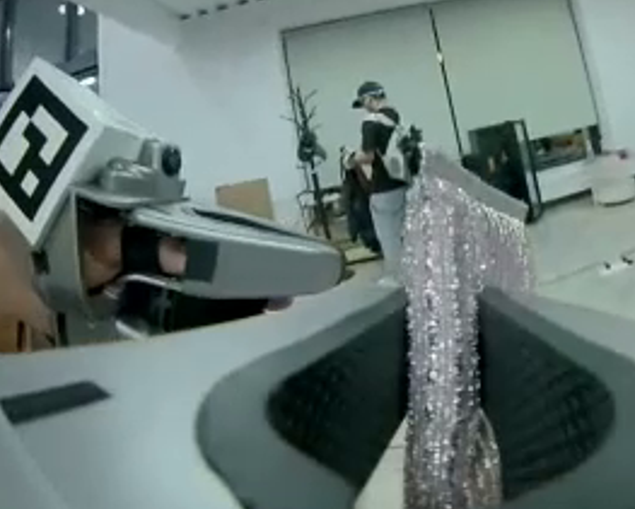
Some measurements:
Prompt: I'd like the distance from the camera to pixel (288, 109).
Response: Along the camera's viewing axis, pixel (288, 109) is 3.85 meters out.

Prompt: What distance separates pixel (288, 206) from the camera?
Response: Along the camera's viewing axis, pixel (288, 206) is 4.09 meters out.

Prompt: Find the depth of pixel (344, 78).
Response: The depth of pixel (344, 78) is 3.72 meters.

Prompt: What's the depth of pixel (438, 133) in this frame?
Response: Pixel (438, 133) is at a depth of 3.71 meters.

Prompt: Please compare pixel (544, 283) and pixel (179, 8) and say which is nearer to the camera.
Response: Looking at pixel (544, 283) and pixel (179, 8), what sits nearer the lens is pixel (544, 283).

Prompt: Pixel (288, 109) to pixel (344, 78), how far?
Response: The actual distance between pixel (288, 109) and pixel (344, 78) is close to 0.70 meters.

